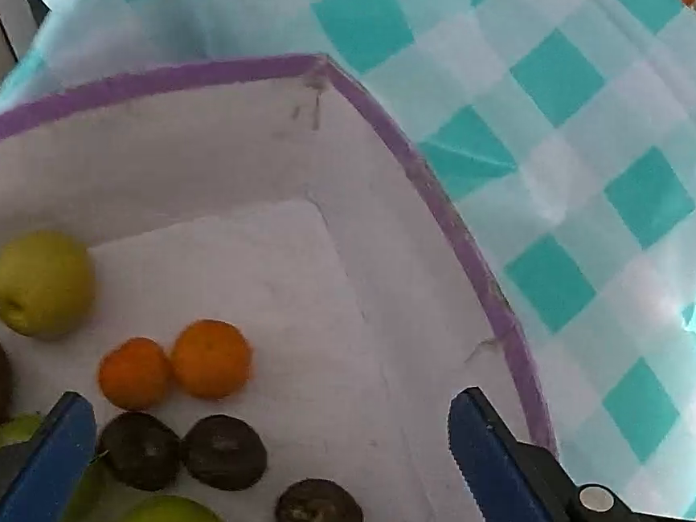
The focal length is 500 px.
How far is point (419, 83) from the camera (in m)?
0.30
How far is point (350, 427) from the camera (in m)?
0.26
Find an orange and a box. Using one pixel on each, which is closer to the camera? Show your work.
Orange: pixel (210, 355), depth ≈ 24.3 cm
Box: pixel (259, 195), depth ≈ 31.6 cm
Compare the depths: 24.3 < 31.6
Closer to the camera: orange
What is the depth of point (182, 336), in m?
0.25
